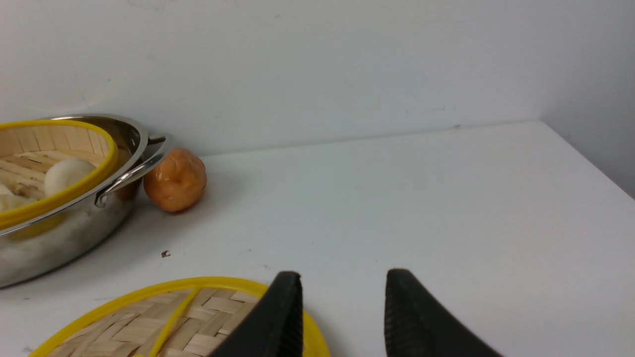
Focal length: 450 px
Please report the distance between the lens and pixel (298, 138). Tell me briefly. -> Approximately 58.9 cm.
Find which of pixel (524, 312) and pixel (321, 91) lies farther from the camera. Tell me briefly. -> Probably pixel (321, 91).
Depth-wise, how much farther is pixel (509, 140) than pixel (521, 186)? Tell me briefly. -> It's 8.5 cm farther away.
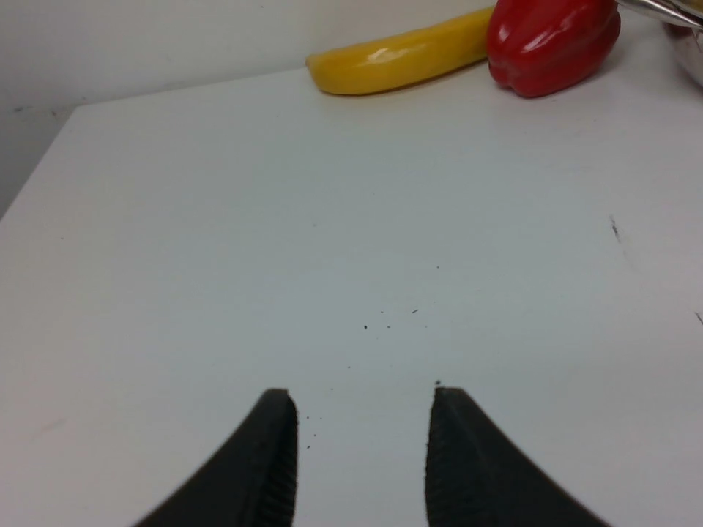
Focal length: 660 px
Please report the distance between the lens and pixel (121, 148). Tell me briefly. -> Approximately 49.7 cm.
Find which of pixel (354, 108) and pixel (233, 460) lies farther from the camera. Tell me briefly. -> Probably pixel (354, 108).
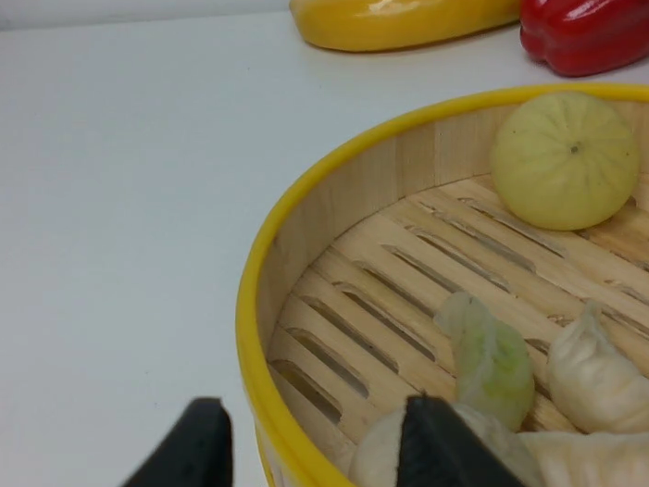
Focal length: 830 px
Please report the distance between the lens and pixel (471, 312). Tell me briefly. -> Approximately 27.0 cm.
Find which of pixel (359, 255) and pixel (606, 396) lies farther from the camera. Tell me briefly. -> Probably pixel (359, 255).
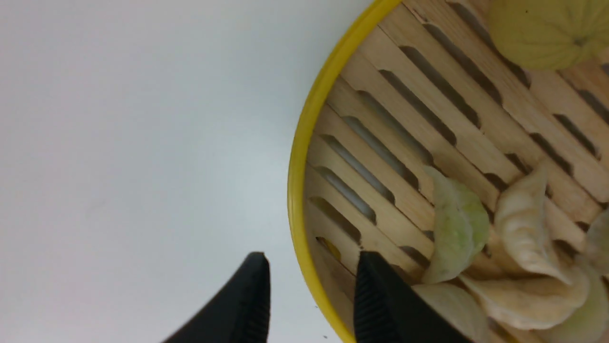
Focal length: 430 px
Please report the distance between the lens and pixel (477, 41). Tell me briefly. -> Approximately 19.3 cm.
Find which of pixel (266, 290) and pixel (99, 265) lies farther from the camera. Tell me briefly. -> Probably pixel (99, 265).
